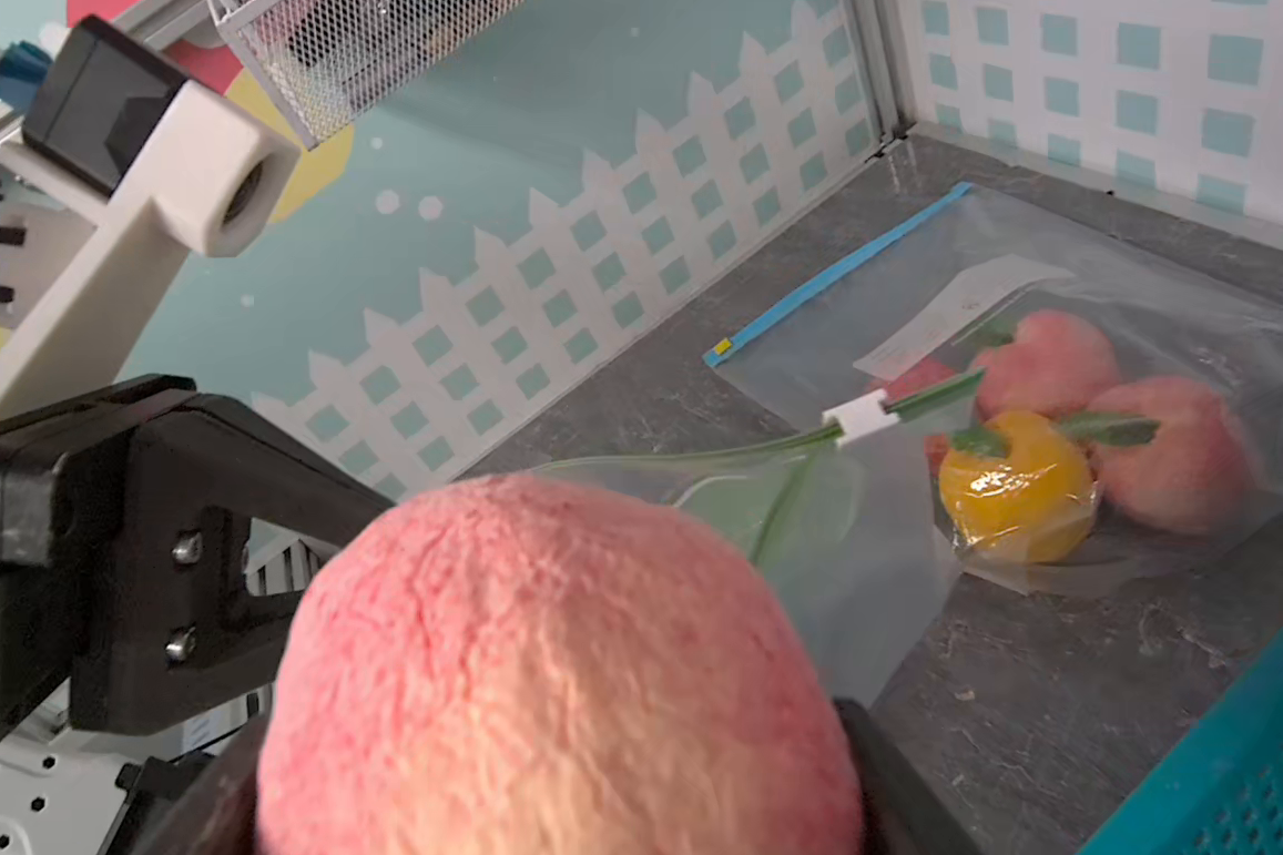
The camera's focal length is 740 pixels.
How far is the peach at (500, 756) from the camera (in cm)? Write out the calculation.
Real size: about 6.6 cm
Edges: (258, 756), (852, 756)
Size in the image = 852 - 258 = 594 px
Depth = focal length * real size / size in the image = 740 * 6.6 / 594 = 8.2 cm
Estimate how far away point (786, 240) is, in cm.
77.2
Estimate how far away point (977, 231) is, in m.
0.65
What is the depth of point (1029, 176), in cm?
68.1
